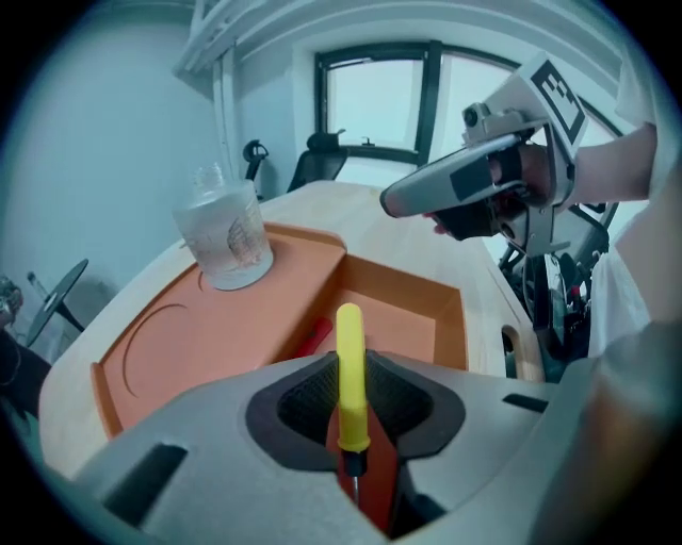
1. Find the distance between the yellow handle near <348, 366> and point <444, 343>. Reply in plain English.
roughly 10.1 cm
2. Find the distance between point <453, 246> and point <295, 257>. Reply in plain English.
roughly 33.8 cm
3. Find the distance between point <403, 193> and point <335, 126>. Reply in plain English.
roughly 158.0 cm
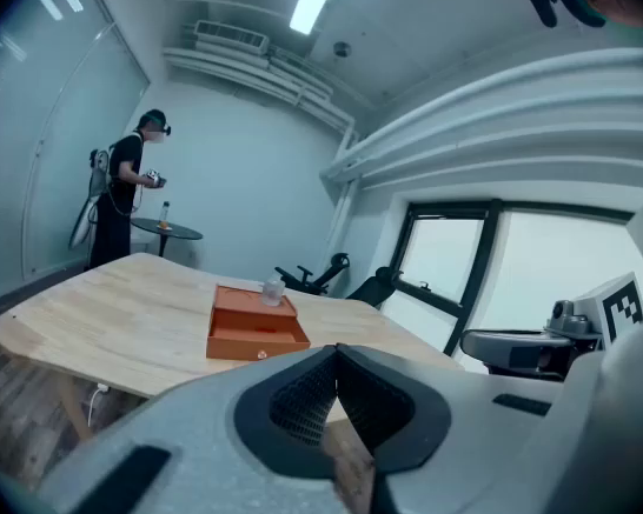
4. Find the distance between point <285, 137> and the box near <257, 324>. Reply in plain English.
roughly 257.6 cm
5. Find the distance between point <313, 194> and point <396, 102>. Reply in plain English.
roughly 174.5 cm
6. Find the distance between point <305, 94> and point <438, 301>. Reply in plain English.
roughly 268.8 cm
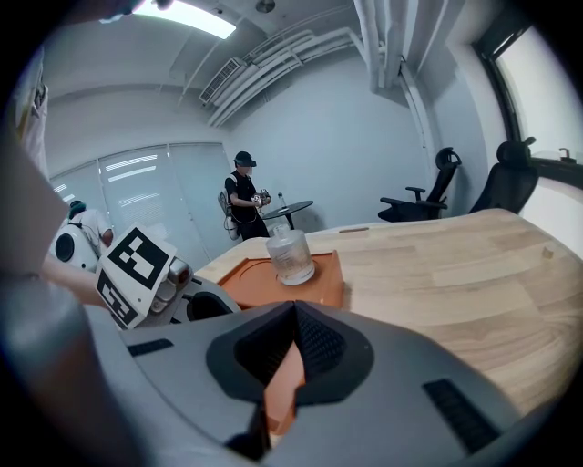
7. Find the distance between point <254, 108> and point <251, 137>. Reply in plain English.
roughly 54.5 cm
8. Find the distance between the orange box near <250, 284> and point <254, 151>. Reply in plain English.
roughly 270.5 cm
9. Find the distance between point <319, 168> and point <328, 160>. Reply in plain English.
roughly 18.5 cm
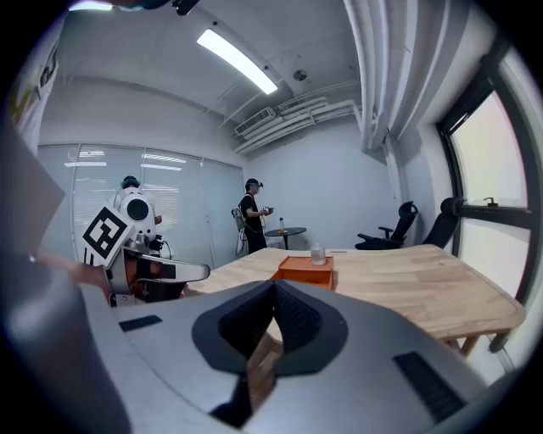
10. Find the distance between the box near <304, 269> and point <298, 122>. Reply in plain English.
roughly 265.1 cm
11. Find the distance between point <338, 269> and point <274, 329>. Reply in plain English.
roughly 43.5 cm
12. Find the distance between point <373, 284> and point <247, 128>. Reply in plain English.
roughly 296.2 cm
